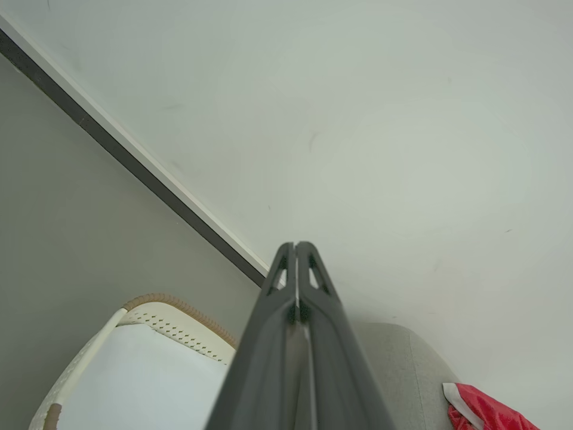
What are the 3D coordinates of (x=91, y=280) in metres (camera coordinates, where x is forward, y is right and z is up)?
(0.487, -0.332, -0.112)

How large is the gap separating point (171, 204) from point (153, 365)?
1.215ft

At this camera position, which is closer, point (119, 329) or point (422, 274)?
point (119, 329)

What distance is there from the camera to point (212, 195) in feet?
2.182

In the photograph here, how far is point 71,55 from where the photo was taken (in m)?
0.530

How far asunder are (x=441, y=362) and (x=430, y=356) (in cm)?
5.1

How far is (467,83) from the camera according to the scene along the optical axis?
471 mm

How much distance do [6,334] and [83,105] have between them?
16.70 inches

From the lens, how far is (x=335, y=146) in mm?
560

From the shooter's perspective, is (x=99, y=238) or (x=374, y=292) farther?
(x=374, y=292)

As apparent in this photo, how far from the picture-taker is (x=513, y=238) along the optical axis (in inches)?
24.19

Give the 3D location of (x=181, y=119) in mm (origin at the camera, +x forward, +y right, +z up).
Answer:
(574, -203, 185)

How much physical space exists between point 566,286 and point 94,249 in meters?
1.039

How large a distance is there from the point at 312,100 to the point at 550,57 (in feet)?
1.228

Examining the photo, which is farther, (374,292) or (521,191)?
(374,292)

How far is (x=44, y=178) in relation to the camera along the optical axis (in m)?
0.504

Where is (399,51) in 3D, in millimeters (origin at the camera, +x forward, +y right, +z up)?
(461, 178, 258)

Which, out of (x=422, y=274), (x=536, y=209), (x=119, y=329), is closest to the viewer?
(x=119, y=329)

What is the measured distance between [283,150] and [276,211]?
0.147 meters

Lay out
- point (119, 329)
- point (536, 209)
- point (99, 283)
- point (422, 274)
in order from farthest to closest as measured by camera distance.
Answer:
point (422, 274)
point (536, 209)
point (99, 283)
point (119, 329)

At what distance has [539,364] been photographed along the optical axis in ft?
2.724

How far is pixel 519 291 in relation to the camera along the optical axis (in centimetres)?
69.3

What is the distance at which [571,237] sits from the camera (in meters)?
0.593
